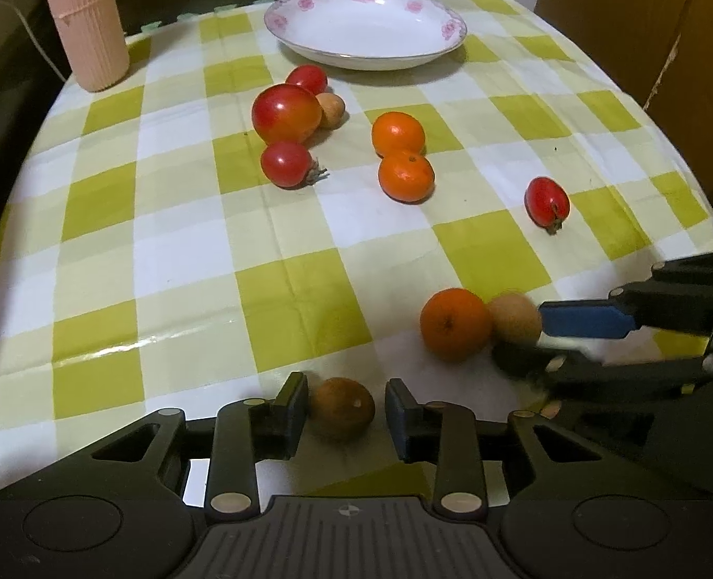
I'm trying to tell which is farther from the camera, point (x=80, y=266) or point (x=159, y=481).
point (x=80, y=266)

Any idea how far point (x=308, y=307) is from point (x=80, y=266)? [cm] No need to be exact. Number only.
14

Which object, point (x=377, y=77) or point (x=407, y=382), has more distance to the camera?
point (x=377, y=77)

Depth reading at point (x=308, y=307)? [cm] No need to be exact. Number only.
19

